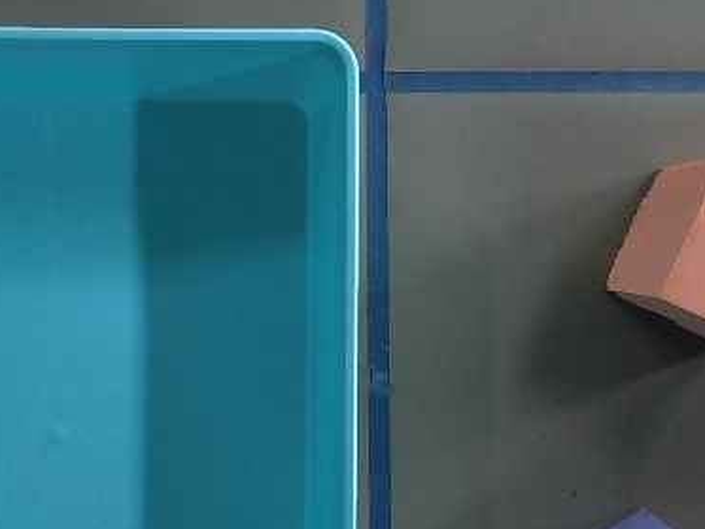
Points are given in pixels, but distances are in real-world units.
[request] Measure the straight-line distance from point x=577, y=352 to point x=628, y=33. Tell me briefly.
[reply] Going straight from point x=577, y=352 to point x=628, y=33 covers 14.9 centimetres.
[request] distance camera point x=210, y=344
Tell me briefly.
[reply] Looking through the camera, point x=210, y=344 is about 39.5 centimetres away.
[request] Estimate how far point x=210, y=344 lies from point x=265, y=407 in the physical scene. Use a full sentence.
[reply] A string stretched from point x=265, y=407 to point x=210, y=344 would measure 3.7 centimetres.
[request] Depth reading at point x=571, y=441? Tell me briefly.
[reply] Point x=571, y=441 is at a depth of 41.7 centimetres.
[request] Can you tell how far point x=265, y=407 is from the camera? Tell me briefly.
[reply] From the lens, point x=265, y=407 is about 40.0 centimetres away.
[request] Point x=307, y=482 — depth? Tell me briefly.
[reply] Point x=307, y=482 is at a depth of 40.3 centimetres.
[request] Report the depth value at point x=577, y=352. Tell me briefly.
[reply] Measured from the camera, point x=577, y=352 is 41.5 centimetres away.
